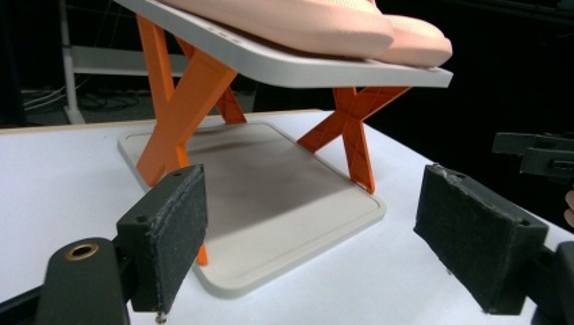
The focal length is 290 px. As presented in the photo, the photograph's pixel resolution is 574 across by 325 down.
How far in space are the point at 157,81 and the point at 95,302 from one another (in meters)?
0.209

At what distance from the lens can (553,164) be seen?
263 mm

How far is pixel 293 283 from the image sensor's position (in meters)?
0.242

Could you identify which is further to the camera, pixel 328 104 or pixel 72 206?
pixel 328 104

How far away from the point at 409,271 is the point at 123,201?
28.4cm

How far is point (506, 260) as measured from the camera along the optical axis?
67 millimetres

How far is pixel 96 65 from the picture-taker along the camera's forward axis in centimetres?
169.8

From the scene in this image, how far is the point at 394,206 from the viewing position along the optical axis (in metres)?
0.387

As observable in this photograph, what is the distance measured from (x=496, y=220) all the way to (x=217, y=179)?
0.287 m

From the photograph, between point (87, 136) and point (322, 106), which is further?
point (322, 106)

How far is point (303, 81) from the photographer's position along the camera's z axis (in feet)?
0.479

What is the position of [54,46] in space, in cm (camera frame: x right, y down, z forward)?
(-135.2, -67.6, 169.7)

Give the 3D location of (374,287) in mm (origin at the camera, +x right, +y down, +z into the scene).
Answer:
(77, 111, 259)

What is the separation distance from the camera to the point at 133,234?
0.063m

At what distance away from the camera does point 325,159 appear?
460 mm

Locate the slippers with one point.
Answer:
(318, 23)

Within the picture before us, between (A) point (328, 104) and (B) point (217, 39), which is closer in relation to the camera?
(B) point (217, 39)

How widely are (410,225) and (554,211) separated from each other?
39.41 inches
